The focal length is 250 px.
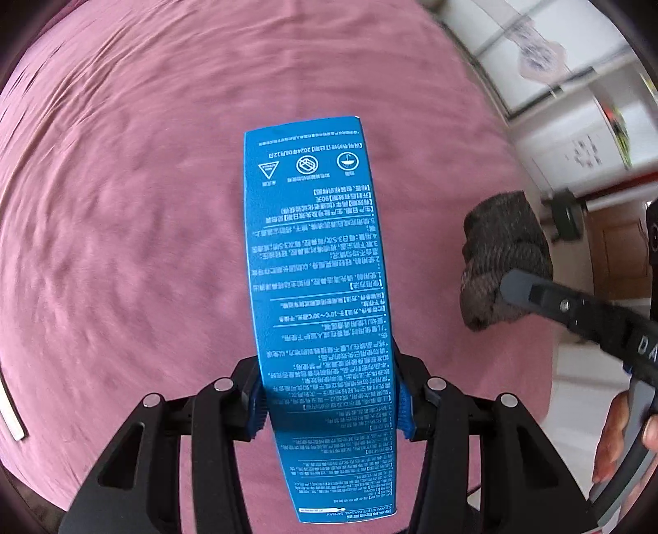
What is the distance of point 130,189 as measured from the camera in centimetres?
15.1

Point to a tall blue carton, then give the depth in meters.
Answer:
(316, 287), 0.078 meters

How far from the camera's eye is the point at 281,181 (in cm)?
7.9

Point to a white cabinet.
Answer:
(576,123)

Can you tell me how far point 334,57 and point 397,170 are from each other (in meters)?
0.166

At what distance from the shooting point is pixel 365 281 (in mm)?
79

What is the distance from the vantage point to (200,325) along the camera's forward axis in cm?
15.8

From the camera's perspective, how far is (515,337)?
23.6 centimetres

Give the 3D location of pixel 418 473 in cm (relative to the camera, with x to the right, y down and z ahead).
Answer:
(8.7, 19.7, 18.2)

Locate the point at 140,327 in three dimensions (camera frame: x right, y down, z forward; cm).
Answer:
(-14.0, 3.9, 14.5)

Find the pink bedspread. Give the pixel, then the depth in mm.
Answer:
[123,247], 146 mm

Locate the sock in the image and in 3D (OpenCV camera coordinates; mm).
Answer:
(499, 258), at (79, -7, 98)

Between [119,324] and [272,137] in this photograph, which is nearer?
[272,137]

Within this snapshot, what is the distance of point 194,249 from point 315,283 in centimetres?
12.7

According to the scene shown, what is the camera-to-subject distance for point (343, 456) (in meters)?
0.076

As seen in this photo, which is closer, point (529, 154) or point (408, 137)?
point (408, 137)

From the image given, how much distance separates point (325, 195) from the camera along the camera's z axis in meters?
0.078

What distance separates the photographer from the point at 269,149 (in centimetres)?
8.0

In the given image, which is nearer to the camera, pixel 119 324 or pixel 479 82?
pixel 119 324

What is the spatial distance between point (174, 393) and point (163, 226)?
125 millimetres
